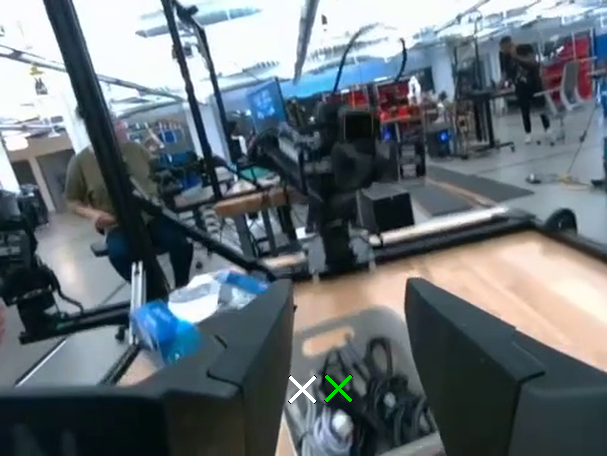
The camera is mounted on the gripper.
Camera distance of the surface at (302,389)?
42.3 centimetres.
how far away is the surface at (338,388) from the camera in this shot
36.9 centimetres.
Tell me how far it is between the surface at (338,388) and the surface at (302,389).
6.6 centimetres.
